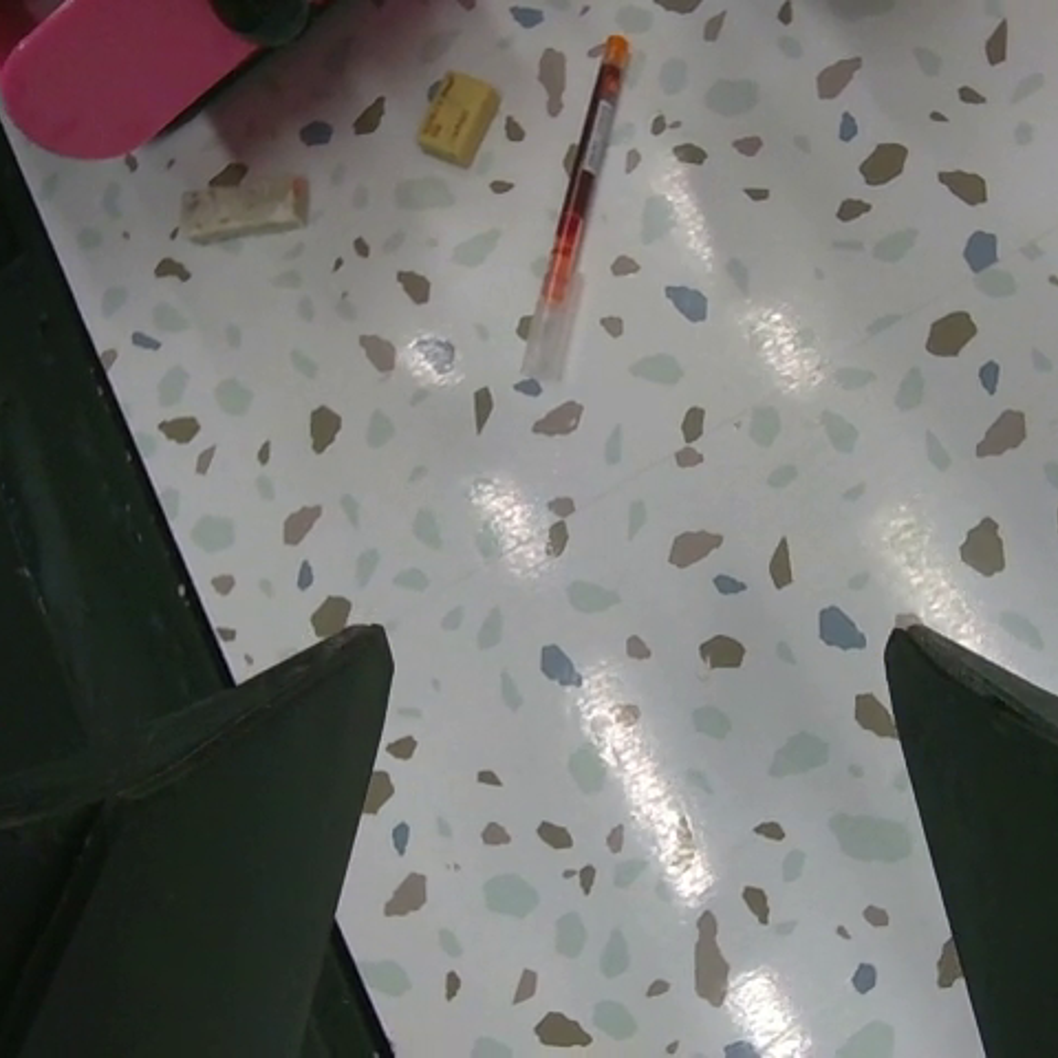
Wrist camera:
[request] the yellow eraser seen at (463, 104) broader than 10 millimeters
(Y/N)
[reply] Y
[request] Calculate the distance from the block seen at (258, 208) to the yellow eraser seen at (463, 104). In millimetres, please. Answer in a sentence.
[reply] The yellow eraser seen at (463, 104) lies at a distance from the block seen at (258, 208) of about 98 millimeters.
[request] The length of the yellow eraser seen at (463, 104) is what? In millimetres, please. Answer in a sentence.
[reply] Taking its longest dimension, the yellow eraser seen at (463, 104) measures about 35 millimeters.
